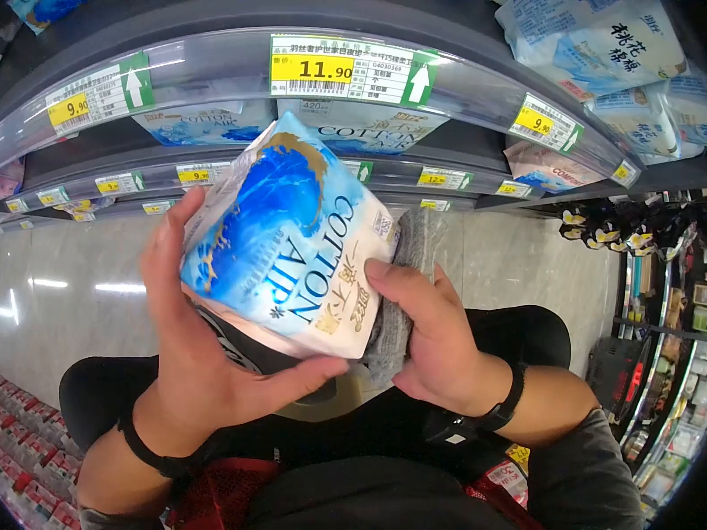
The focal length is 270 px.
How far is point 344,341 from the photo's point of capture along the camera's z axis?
0.158 meters

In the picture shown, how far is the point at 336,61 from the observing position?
114mm

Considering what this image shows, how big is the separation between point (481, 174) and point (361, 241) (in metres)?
0.322

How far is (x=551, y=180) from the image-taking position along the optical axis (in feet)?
1.133

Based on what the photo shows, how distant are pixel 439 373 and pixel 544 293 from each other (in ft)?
3.824

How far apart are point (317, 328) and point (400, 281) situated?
2.21 inches

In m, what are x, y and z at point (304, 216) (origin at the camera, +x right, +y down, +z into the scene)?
(-0.025, -0.025, 0.137)

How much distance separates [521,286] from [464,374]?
3.195 feet

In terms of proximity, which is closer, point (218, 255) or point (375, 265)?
point (218, 255)

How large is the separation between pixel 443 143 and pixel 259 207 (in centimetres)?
32.4

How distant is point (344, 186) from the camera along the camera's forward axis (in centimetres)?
16.2

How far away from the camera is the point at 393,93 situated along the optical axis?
0.134 m

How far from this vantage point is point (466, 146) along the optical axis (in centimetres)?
35.8

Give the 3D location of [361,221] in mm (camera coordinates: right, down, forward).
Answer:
(5, -28, 172)

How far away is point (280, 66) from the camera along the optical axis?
109 mm

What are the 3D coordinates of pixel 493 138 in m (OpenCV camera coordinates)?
(0.232, -0.202, 0.365)

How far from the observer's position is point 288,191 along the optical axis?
131 mm

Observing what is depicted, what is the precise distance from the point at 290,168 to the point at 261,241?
0.044 metres

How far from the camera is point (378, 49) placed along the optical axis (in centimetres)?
11.0
